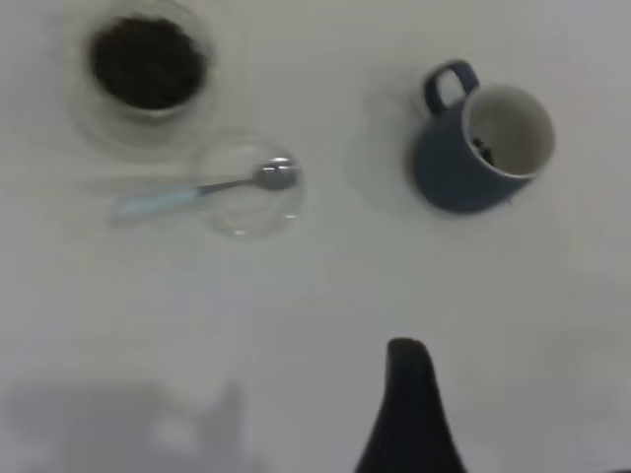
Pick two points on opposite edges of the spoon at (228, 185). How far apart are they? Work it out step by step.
Physical size ≈ 14.6 cm
Endpoints: (114, 214), (297, 169)
Size in the image = √((297 - 114)² + (214 - 169)²) = 188 px
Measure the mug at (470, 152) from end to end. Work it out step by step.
Physical size ≈ 10.7 cm
Endpoints: (442, 209), (504, 86)
Size in the image = √((504 - 442)² + (209 - 86)²) = 138 px
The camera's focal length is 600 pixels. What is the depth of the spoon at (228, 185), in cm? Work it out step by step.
Depth = focal length · physical size / size in the image = 600 · 14.6 / 188 = 46.6 cm
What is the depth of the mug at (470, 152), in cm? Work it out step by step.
Depth = focal length · physical size / size in the image = 600 · 10.7 / 138 = 46.5 cm
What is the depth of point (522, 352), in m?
0.509
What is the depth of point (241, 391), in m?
0.435
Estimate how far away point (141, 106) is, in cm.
40.2
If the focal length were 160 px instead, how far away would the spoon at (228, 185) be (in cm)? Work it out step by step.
Depth = focal length · physical size / size in the image = 160 · 14.6 / 188 = 12.4 cm
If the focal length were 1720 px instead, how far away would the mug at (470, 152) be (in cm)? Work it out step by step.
Depth = focal length · physical size / size in the image = 1720 · 10.7 / 138 = 133.4 cm
